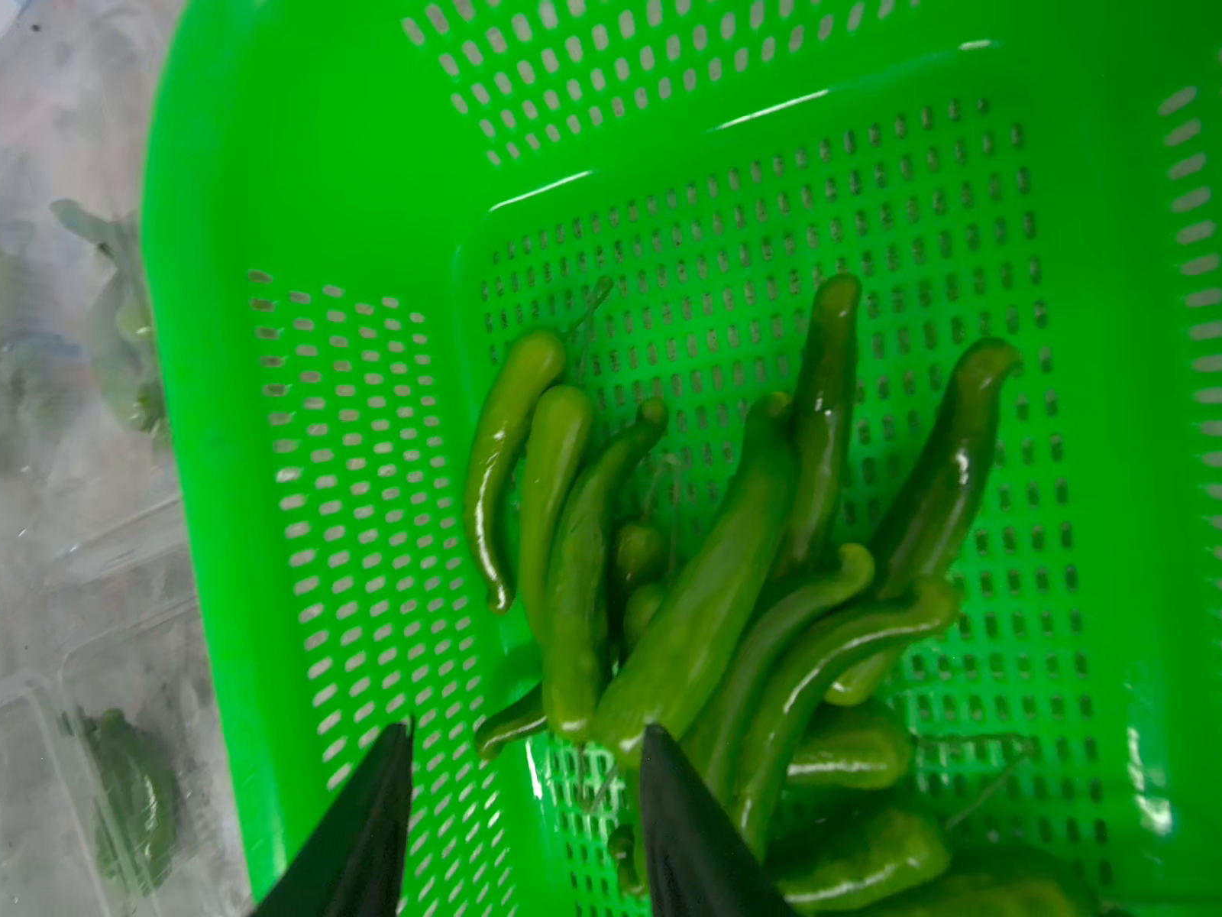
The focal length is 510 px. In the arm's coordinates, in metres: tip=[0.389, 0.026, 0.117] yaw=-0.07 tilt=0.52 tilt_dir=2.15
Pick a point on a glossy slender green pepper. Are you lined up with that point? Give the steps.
Glossy slender green pepper: at (573, 657)
Going straight down, the gripper lands at: (609, 635)
Gap right in the picture ≈ -0.009 m
Gap up in the picture ≈ -0.006 m
Picture right, in the arm's axes = (cos(yaw), sin(yaw)) = (cos(-0.07), sin(-0.07)) = (0.998, -0.070)
Picture up, in the arm's axes = (-sin(yaw), cos(yaw)) = (0.070, 0.998)
Move = gap right · picture right + gap up · picture up = -0.009 · (0.998, -0.070) + (-0.006) · (0.070, 0.998) = (-0.009, -0.005) m
New position = tip + move = (0.389, 0.026) + (-0.009, -0.005) = (0.380, 0.021) m
Distance to move = √((-0.009)² + (-0.005)²) = 0.010 m
Lined up (within 0.02 m)? 0.010 < 0.02, so yes
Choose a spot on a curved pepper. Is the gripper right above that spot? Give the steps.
Curved pepper: at (711, 743)
Going straight down, the gripper lands at: (609, 635)
Gap right in the picture ≈ 0.029 m
Gap up in the picture ≈ -0.020 m
Picture right, in the arm's axes = (cos(yaw), sin(yaw)) = (cos(-0.07), sin(-0.07)) = (0.998, -0.070)
Picture up, in the arm's axes = (-sin(yaw), cos(yaw)) = (0.070, 0.998)
Move = gap right · picture right + gap up · picture up = 0.029 · (0.998, -0.070) + (-0.020) · (0.070, 0.998) = (0.028, -0.022) m
New position = tip + move = (0.389, 0.026) + (0.028, -0.022) = (0.417, 0.004) m
Distance to move = √(0.028² + (-0.022)²) = 0.036 m
Lined up (within 0.02 m)? 0.036 ≥ 0.02, so no
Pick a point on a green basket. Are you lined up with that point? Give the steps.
Green basket: at (410, 166)
Going straight down, the gripper lands at: (609, 635)
Gap right in the picture ≈ -0.065 m
Gap up in the picture ≈ 0.132 m
Picture right, in the arm's axes = (cos(yaw), sin(yaw)) = (cos(-0.07), sin(-0.07)) = (0.998, -0.070)
Picture up, in the arm's axes = (-sin(yaw), cos(yaw)) = (0.070, 0.998)
Move = gap right · picture right + gap up · picture up = -0.065 · (0.998, -0.070) + 0.132 · (0.070, 0.998) = (-0.056, 0.136) m
New position = tip + move = (0.389, 0.026) + (-0.056, 0.136) = (0.333, 0.162) m
Distance to move = √((-0.056)² + 0.136²) = 0.147 m
Lined up (within 0.02 m)? 0.147 ≥ 0.02, so no
